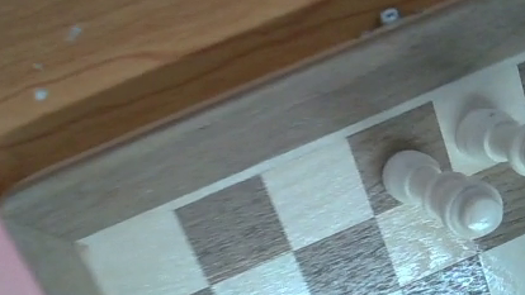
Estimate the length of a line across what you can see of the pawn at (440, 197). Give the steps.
Real size ≈ 1.3 cm
Edges: (432, 216), (453, 172)
Size in the image = √((453 - 432)² + (216 - 172)²) = 49 px
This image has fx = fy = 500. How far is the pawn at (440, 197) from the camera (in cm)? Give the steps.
Distance = focal length · real size / size in the image = 500 · 1.3 / 49 = 13.3 cm
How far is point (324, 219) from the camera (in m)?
0.168
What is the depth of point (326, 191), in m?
0.166
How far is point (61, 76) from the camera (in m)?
0.170
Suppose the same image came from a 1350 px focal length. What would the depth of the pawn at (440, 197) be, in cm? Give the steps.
Distance = focal length · real size / size in the image = 1350 · 1.3 / 49 = 35.8 cm
